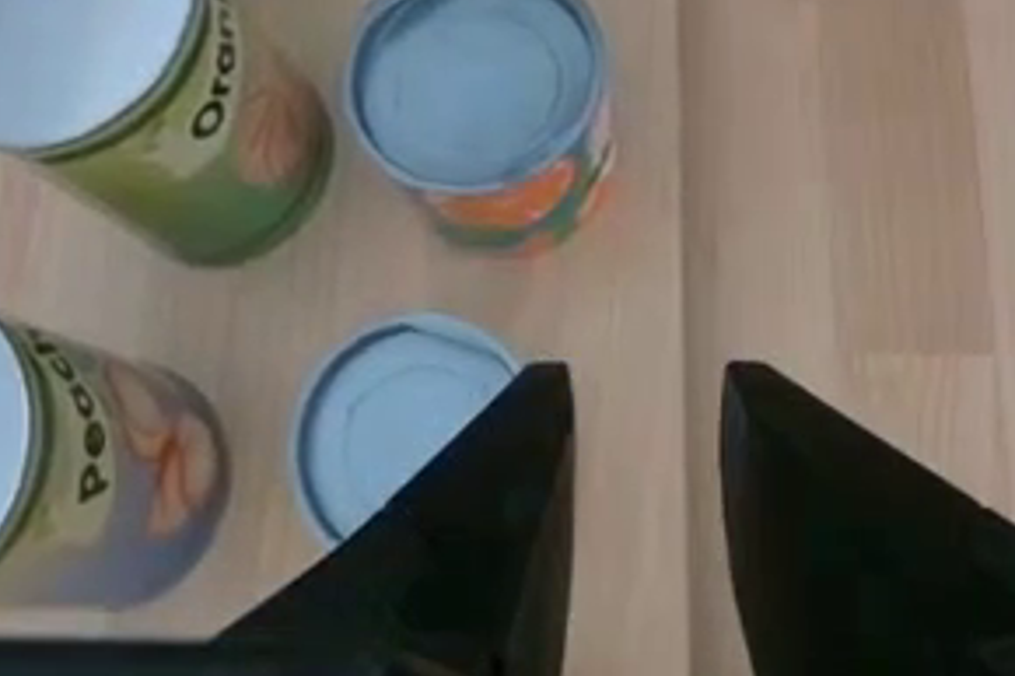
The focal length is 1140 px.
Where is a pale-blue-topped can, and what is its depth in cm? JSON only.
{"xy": [404, 425], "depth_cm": 28.6}
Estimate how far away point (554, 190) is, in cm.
28.3
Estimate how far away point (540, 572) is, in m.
0.072
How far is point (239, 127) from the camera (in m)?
0.282
